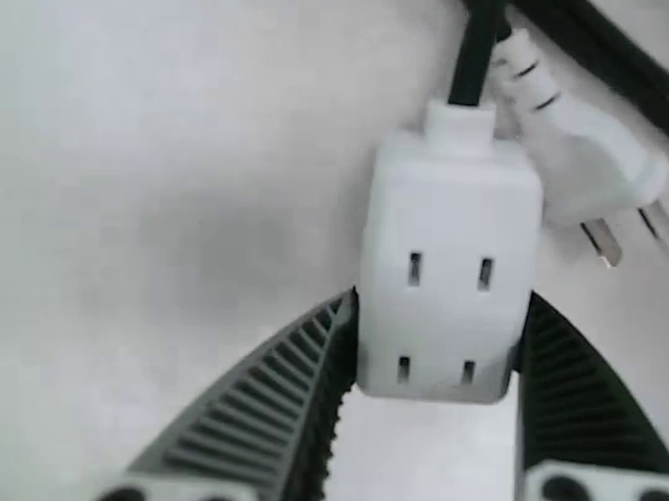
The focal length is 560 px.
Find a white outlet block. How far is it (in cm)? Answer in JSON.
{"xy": [449, 221], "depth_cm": 9.7}
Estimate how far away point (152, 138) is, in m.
0.113
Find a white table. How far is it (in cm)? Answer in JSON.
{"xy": [150, 96], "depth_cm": 10.9}
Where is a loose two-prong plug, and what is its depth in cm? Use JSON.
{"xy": [595, 169], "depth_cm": 11.4}
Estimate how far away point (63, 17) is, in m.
0.100
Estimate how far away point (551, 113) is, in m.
0.109
